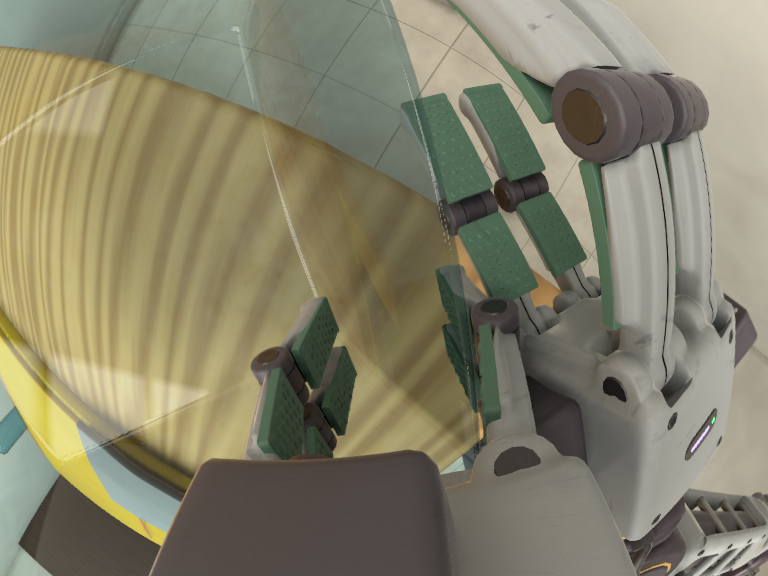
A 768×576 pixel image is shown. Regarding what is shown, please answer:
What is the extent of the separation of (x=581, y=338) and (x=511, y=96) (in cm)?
103.8

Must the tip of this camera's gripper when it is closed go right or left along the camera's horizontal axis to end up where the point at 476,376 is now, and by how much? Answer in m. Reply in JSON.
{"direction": "right", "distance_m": 0.031}

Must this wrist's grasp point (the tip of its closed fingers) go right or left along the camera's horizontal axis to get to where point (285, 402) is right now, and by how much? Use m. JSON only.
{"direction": "left", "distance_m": 0.035}

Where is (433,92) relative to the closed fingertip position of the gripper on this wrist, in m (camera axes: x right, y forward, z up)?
(0.154, 0.654, 0.651)

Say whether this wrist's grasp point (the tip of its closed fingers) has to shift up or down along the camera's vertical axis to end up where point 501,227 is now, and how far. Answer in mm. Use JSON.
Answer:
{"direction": "up", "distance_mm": 50}

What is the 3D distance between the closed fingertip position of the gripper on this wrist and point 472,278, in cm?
13.6

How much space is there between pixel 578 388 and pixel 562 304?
0.053 m

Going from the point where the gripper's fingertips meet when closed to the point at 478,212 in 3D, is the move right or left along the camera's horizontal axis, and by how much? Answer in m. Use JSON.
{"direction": "right", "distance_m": 0.033}

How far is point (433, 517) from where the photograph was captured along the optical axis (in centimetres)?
1.9

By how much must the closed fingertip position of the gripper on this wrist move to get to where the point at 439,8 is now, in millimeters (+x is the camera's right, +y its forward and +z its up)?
(182, 523, 964)

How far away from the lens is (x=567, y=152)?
0.844 metres

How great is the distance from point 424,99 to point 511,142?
0.131ft

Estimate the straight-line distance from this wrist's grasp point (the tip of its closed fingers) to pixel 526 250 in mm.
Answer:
1018

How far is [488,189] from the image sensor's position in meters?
0.105

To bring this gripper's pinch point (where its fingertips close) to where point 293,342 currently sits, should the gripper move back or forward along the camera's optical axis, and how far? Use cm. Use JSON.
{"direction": "back", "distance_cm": 2.4}

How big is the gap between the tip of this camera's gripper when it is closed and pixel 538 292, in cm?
18.3

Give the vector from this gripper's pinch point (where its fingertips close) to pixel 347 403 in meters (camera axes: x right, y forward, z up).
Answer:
(-0.022, 0.000, -0.030)

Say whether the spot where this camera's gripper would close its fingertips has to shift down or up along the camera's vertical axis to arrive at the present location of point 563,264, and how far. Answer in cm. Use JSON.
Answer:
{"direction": "up", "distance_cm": 3.6}

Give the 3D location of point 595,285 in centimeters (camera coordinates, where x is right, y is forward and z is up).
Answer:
(8.8, 10.1, 0.1)

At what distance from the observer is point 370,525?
19 millimetres
